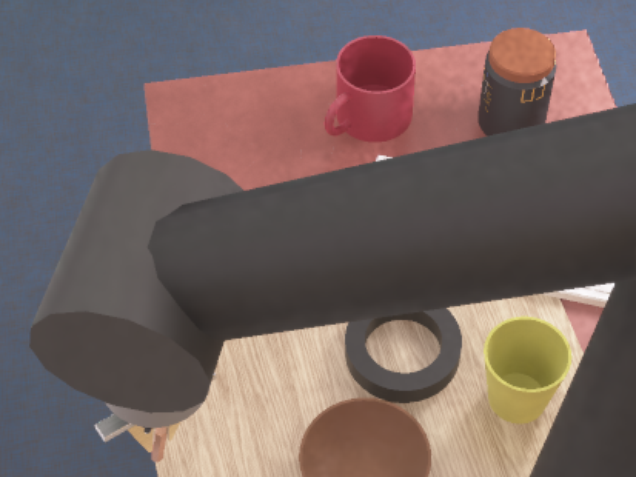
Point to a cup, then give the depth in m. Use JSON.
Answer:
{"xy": [524, 365], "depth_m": 1.247}

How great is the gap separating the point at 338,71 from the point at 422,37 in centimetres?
101.5

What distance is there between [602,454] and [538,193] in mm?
213

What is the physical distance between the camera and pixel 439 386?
48.86 inches

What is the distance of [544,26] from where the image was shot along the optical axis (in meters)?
2.391

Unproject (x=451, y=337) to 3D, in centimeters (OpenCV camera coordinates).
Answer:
(13.2, 9.7, 125.9)

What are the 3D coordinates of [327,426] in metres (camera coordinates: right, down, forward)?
(0.009, 0.177, 1.208)

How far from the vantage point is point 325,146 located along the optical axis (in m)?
1.437

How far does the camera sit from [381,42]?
143.0 centimetres

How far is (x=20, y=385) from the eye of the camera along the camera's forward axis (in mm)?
1957

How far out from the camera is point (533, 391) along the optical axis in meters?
1.154

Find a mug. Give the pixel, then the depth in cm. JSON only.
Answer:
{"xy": [373, 73], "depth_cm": 147.1}

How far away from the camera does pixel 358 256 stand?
634 mm

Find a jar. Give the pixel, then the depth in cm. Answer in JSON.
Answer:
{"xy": [516, 82], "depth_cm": 135.1}

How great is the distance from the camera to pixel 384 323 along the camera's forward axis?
1298 millimetres

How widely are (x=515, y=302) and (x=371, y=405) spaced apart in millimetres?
203
